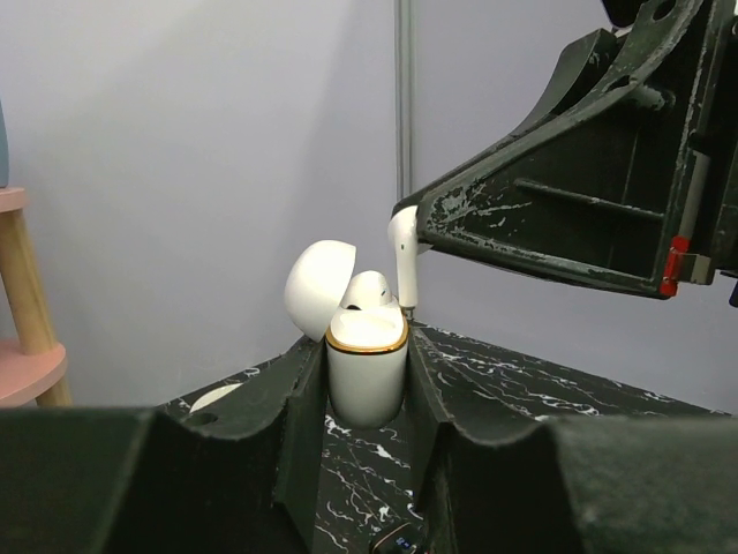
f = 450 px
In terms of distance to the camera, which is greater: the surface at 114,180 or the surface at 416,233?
surface at 114,180
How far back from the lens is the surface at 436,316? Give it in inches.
41.8
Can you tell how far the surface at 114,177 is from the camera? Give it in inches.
23.9
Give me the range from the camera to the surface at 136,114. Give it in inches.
24.1
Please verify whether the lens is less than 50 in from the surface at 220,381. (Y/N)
Y
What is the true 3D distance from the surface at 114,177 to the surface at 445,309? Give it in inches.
28.0
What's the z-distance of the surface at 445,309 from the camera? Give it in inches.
41.1
